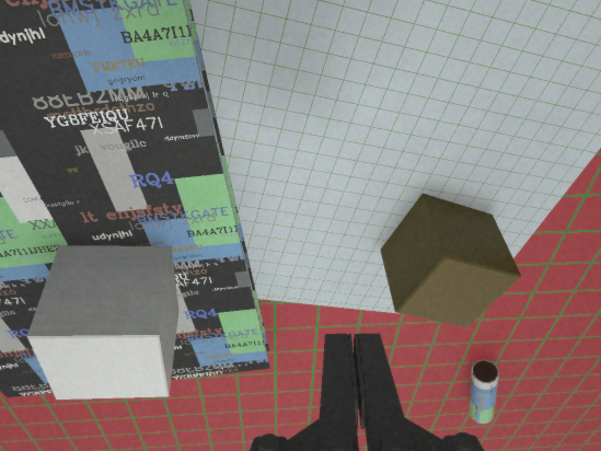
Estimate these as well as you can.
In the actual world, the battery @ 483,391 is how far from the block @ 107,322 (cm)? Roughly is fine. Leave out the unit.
27

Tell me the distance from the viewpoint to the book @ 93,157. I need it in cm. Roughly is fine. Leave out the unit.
21

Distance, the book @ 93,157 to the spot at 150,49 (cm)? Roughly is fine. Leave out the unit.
5

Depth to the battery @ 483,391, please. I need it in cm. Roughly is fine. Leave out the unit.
37

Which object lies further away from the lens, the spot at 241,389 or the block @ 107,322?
spot at 241,389

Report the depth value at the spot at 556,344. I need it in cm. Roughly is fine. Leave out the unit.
37

